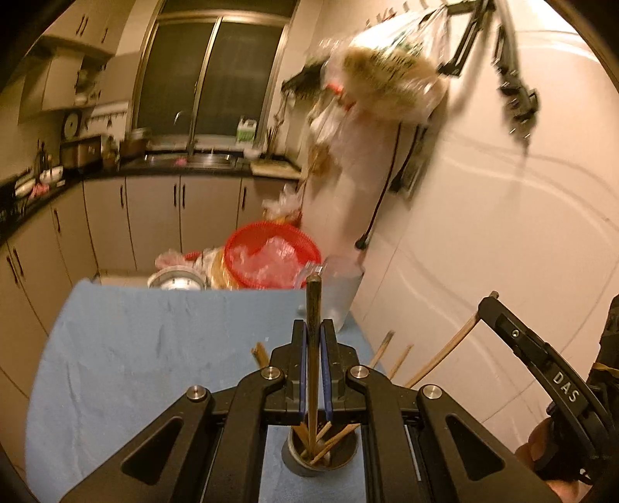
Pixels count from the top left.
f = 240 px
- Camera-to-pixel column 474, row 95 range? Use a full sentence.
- In this image, the depth of pixel column 474, row 95 is roughly 0.289 m.
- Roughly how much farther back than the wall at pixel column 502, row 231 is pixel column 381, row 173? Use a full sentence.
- Along the optical axis, pixel column 381, row 173 is offset behind the wall at pixel column 502, row 231 by 0.272 m.
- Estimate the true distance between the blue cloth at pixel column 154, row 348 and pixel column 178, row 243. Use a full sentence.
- The distance from the blue cloth at pixel column 154, row 348 to pixel column 178, row 243 is 1.198 m.
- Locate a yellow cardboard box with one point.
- I don't see the yellow cardboard box anywhere in the frame.
